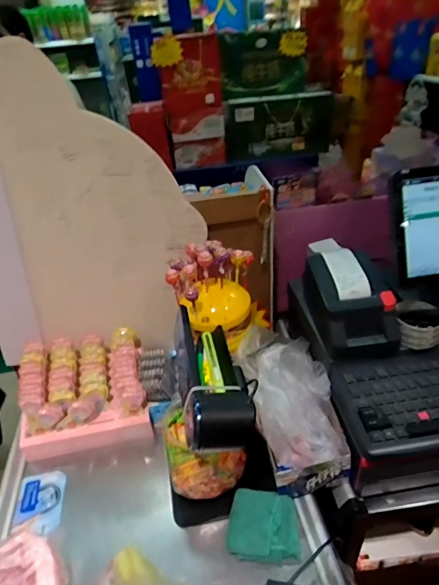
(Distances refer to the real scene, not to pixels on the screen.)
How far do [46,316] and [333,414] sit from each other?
1.860ft

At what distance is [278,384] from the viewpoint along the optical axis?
718mm

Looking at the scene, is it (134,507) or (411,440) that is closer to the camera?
(411,440)

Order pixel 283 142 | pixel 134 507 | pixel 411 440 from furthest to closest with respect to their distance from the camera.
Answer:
pixel 283 142 → pixel 134 507 → pixel 411 440

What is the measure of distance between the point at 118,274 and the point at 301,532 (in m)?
0.541

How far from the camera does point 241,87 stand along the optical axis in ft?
7.587

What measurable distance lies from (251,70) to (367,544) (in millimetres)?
2395

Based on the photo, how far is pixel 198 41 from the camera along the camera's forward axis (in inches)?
74.15

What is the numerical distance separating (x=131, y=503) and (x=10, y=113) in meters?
0.660

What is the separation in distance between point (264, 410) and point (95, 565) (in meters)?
0.347

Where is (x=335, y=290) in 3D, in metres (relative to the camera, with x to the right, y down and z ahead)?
(0.206, -0.004, 0.705)

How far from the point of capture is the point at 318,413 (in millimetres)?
691

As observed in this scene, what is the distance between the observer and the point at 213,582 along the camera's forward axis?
0.586 meters

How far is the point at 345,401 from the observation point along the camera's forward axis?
650 mm

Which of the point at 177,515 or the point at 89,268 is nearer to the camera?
the point at 177,515

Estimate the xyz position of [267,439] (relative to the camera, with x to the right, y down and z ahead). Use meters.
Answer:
(0.076, 0.230, 0.619)

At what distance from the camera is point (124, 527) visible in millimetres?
642

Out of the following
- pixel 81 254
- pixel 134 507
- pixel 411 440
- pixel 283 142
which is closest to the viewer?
pixel 411 440

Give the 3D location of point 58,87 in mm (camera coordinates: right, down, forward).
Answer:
(-247, -316, 612)

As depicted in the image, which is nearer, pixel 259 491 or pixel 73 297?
pixel 259 491

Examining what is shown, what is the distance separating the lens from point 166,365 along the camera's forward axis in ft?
2.586

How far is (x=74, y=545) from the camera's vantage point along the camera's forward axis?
0.618m

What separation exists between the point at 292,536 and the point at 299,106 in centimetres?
217.9
